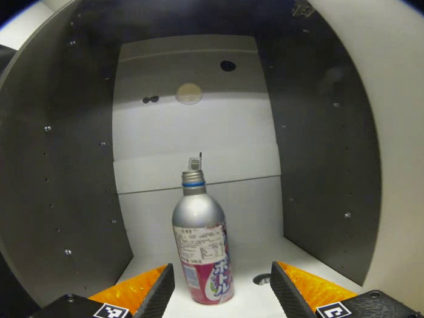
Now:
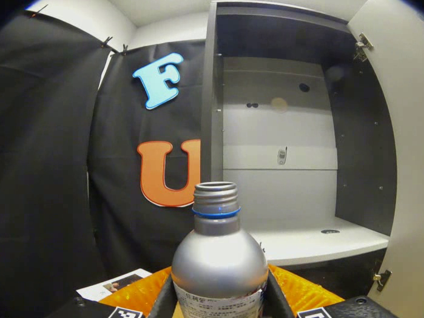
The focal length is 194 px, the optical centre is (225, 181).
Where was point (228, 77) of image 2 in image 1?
[120, 68]
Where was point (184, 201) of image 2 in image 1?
hidden
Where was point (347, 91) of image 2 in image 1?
[286, 61]
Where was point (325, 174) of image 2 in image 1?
[263, 183]
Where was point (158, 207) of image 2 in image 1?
hidden
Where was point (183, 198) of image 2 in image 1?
hidden
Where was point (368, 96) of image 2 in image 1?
[320, 62]
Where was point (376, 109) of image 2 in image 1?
[336, 80]
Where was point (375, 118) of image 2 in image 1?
[335, 94]
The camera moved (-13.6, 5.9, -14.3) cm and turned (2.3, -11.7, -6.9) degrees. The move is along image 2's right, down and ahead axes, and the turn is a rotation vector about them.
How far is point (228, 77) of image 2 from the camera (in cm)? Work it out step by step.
Match in image 1: (120, 68)
Lens distortion: too large to triangulate
Depth by eye: about 53.4 cm
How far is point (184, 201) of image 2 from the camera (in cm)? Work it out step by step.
Match in image 1: hidden, so can't triangulate
Depth by eye: about 69.7 cm
